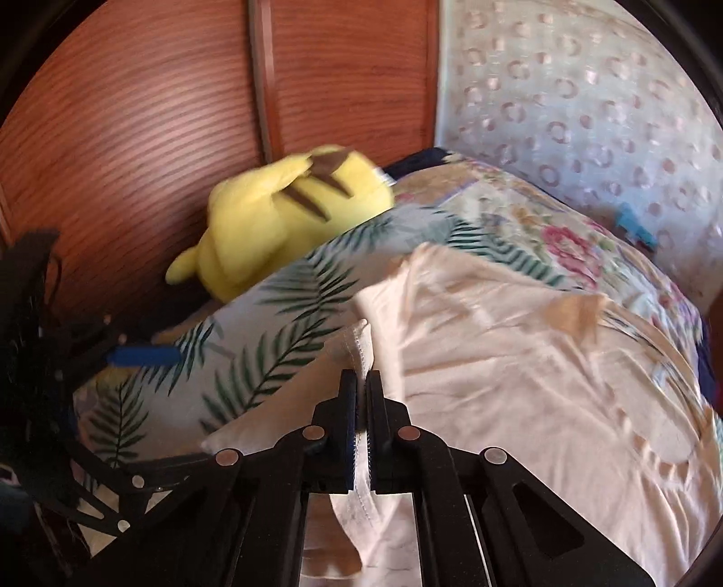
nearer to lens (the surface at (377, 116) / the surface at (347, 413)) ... surface at (347, 413)
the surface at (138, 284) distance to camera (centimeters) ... 51.1
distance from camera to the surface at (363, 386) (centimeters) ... 10.3
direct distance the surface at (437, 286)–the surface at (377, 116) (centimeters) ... 80.2
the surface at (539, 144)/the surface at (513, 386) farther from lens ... surface at (539, 144)
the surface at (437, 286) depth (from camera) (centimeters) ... 18.3
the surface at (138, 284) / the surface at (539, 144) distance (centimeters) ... 206.7
